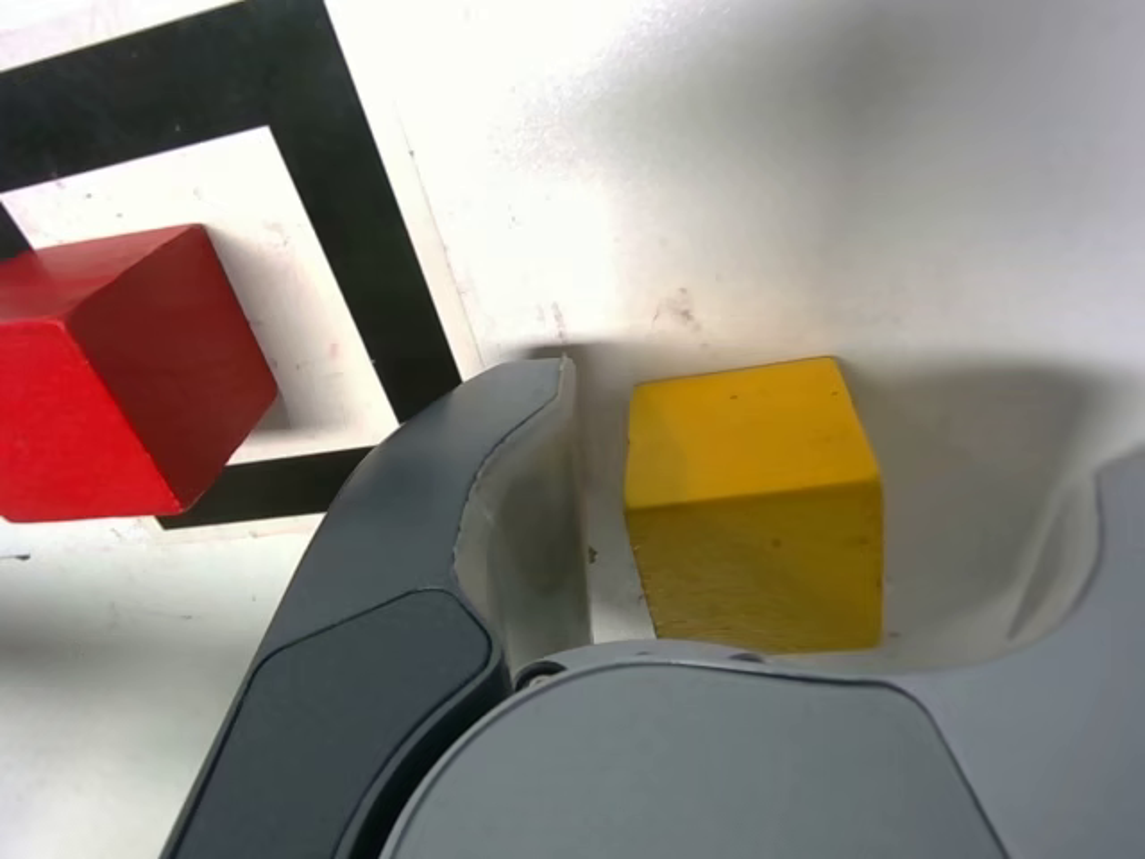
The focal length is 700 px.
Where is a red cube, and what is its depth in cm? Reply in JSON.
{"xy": [113, 367], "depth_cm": 11.2}
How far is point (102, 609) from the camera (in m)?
0.21
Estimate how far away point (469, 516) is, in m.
0.09
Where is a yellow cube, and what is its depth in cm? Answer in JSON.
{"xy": [754, 501], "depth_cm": 10.9}
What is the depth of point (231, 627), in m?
0.21
